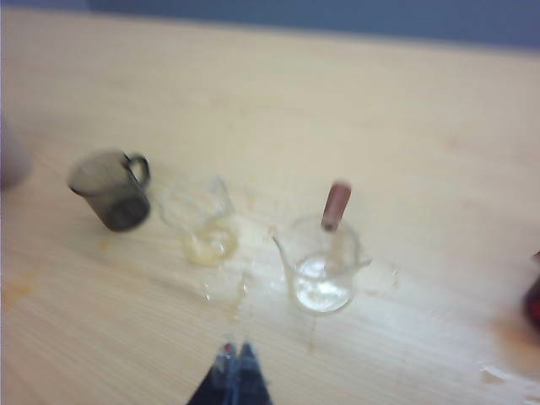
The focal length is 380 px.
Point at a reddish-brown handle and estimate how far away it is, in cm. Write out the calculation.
Pixel: (335, 205)
Edges: (327, 231), (343, 181)
Apparent span = √((343 − 327)² + (231 − 181)²) = 52 px
Physical span ≈ 4.9 cm
Depth = focal length × physical span ÷ apparent span = 380 × 4.9 ÷ 52 = 35.8 cm
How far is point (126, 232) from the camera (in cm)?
39.9
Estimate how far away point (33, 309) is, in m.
0.353
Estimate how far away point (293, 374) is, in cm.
28.9
